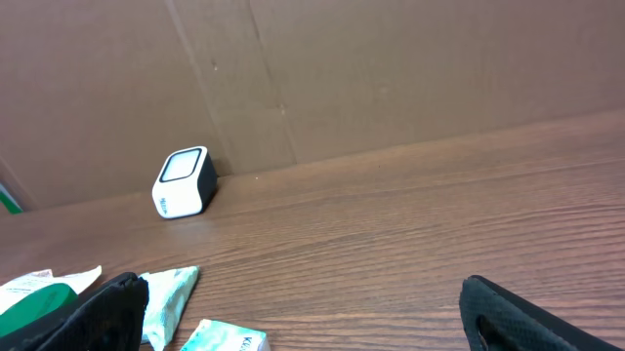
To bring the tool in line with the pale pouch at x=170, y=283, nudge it left.
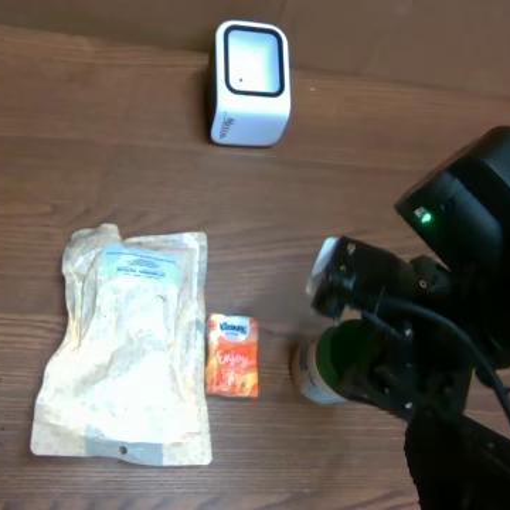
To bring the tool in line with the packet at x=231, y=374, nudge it right.
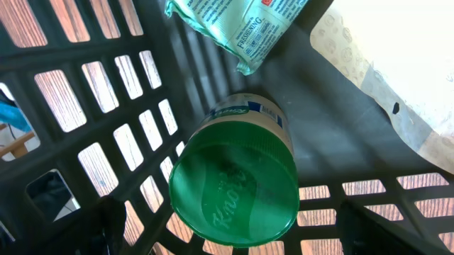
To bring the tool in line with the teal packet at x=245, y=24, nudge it right.
